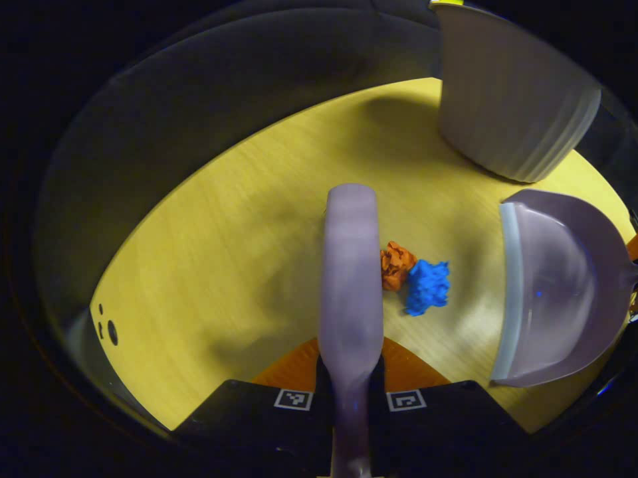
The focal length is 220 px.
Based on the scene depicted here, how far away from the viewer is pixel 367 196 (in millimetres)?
155

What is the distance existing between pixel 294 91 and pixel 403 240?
0.976ft

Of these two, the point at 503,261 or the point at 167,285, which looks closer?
the point at 503,261

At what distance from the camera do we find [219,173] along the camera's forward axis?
0.256 metres

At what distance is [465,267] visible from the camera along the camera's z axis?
5.80 inches

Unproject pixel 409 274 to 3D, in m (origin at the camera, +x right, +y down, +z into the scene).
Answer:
(0.065, 0.029, 0.142)

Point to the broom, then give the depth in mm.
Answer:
(351, 265), 126 mm

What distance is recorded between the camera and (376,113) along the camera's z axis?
0.265 metres

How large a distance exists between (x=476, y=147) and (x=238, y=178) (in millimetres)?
285

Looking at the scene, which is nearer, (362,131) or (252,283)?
(252,283)

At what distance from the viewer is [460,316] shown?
0.131 meters

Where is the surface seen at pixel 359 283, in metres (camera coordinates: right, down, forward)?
(0.023, 0.030, 0.120)

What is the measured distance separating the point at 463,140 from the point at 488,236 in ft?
0.441

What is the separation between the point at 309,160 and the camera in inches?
9.16

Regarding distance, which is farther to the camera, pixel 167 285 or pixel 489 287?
pixel 167 285

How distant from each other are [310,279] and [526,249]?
213 millimetres

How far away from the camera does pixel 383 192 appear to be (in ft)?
0.638

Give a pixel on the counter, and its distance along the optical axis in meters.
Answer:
(221, 252), 0.197 meters

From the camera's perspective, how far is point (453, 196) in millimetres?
178
